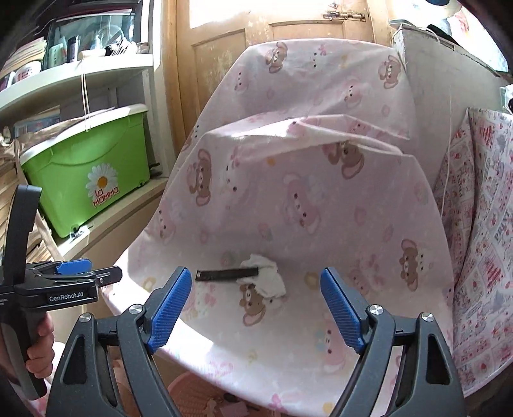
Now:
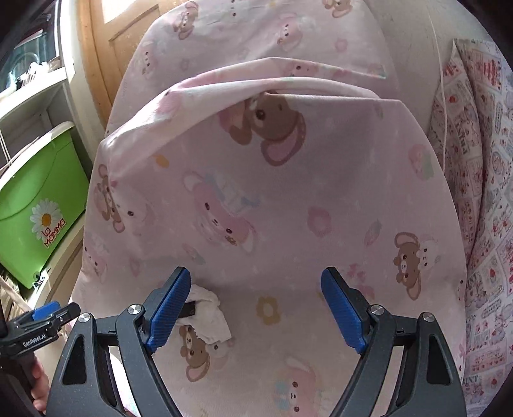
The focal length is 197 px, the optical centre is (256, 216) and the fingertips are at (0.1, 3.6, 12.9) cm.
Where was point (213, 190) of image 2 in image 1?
[304, 186]
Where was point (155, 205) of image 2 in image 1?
[252, 189]
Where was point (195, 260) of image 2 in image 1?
[264, 237]
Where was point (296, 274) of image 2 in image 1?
[337, 254]
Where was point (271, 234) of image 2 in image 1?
[329, 222]
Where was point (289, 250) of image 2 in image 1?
[337, 234]
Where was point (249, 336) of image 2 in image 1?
[299, 295]
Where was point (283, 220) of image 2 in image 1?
[340, 212]
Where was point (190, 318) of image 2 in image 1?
[252, 278]
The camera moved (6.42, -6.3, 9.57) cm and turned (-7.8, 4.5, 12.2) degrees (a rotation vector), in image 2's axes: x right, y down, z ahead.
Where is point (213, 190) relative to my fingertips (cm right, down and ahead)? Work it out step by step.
In image 1: (304, 186)
Lens distortion: small
Corrected for the turn = (304, 186) rotated by (7.8, -4.5, -12.2) degrees = (279, 151)
Parallax in x = 279 − 213 = 66 px
Pixels from centre = 279 − 256 = 23 px
Depth = (focal length × move right − pixels from centre × move ahead) / parallax = (197 × 6.42 − 23 × 9.57) / 66 = (1264.74 − 220.11) / 66 = 1044.63 / 66 = 15.8 cm
Right of the camera = (x − centre x) × depth / focal length = (213 − 256) × 15.8 / 197 = -3.4 cm
Down from the camera = (y − centre y) × depth / focal length = (190 − 216) × 15.8 / 197 = -2.1 cm
Offset = (right, down, depth) − fingertips = (-3.4, -2.1, 15.8) − (0.1, 3.6, 12.9) = (-3.5, -5.7, 2.9) cm
Would closing now pinch that exact spot? no
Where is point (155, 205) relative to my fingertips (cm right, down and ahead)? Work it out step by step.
In image 1: (252, 189)
Lens distortion: too large to triangulate
Depth ≈ 18.6 cm
Right of the camera ≈ -10.5 cm
Down from the camera ≈ -1.1 cm
Offset = (right, down, depth) − fingertips = (-10.5, -1.1, 18.6) − (0.1, 3.6, 12.9) = (-10.6, -4.7, 5.7) cm
Would closing now pinch that exact spot? no
